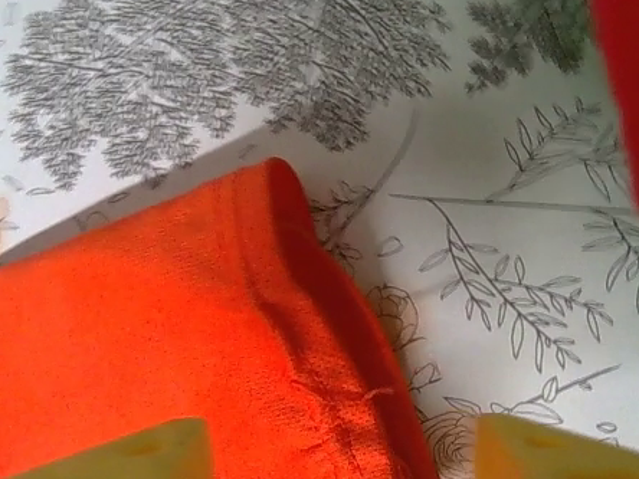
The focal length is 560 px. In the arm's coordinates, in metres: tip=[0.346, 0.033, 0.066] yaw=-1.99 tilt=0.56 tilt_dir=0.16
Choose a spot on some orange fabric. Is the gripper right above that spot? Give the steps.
Orange fabric: at (205, 307)
Going straight down, the gripper lands at: (403, 374)
Offset right in the picture ≈ -0.050 m
Offset up in the picture ≈ 0.017 m
Picture right, in the arm's axes = (cos(yaw), sin(yaw)) = (cos(-1.99), sin(-1.99)) = (-0.407, -0.913)
Picture up, in the arm's axes = (-sin(yaw), cos(yaw)) = (0.913, -0.407)
Move = offset right × picture right + offset up × picture up = -0.050 × (-0.407, -0.913) + 0.017 × (0.913, -0.407) = (0.036, 0.039) m
New position = tip + move = (0.346, 0.033) + (0.036, 0.039) = (0.382, 0.072) m
Length of the move = √(0.036² + 0.039²) = 0.053 m
Lined up (within 0.02 m)? 0.053 ≥ 0.02, so no
